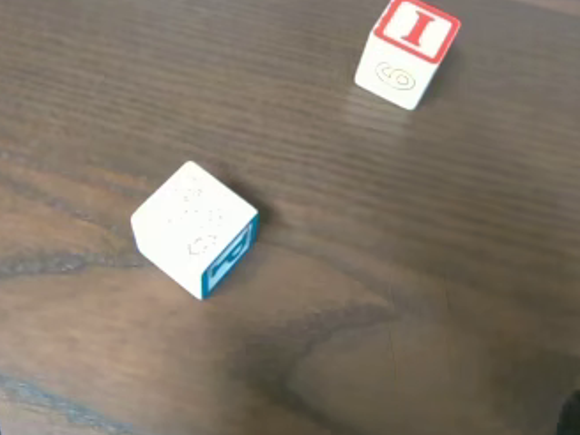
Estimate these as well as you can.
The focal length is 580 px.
Input: From the camera's point of view, which is nearer: pixel <375, 2> or pixel <315, 262>?
Output: Pixel <315, 262>
Input: From the camera's point of view, which is nearer: pixel <129, 82> or pixel <156, 389>?
Output: Pixel <156, 389>
Input: Pixel <538, 266> — depth in meters? A rough figure will do.
Output: Approximately 0.23 metres
Input: Pixel <375, 2> to pixel <538, 266>, how far in meters? A rough figure will do.
Output: Approximately 0.15 metres
